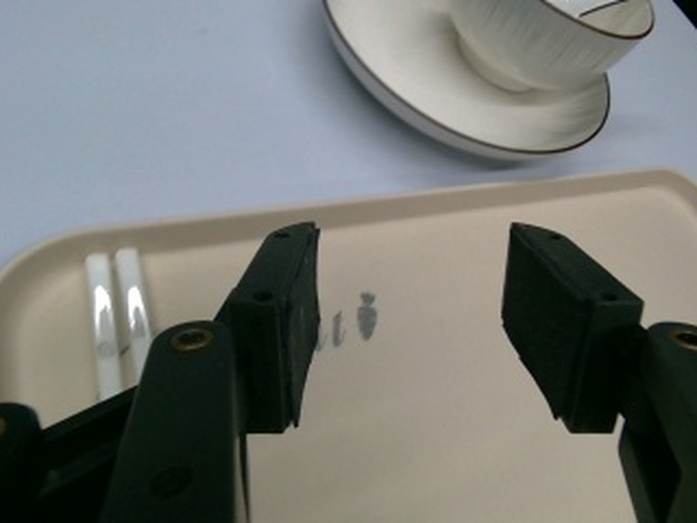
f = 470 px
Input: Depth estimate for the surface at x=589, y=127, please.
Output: 255 mm
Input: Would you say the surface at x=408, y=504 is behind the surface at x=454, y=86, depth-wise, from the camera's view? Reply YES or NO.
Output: NO
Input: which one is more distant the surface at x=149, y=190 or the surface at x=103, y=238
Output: The surface at x=149, y=190
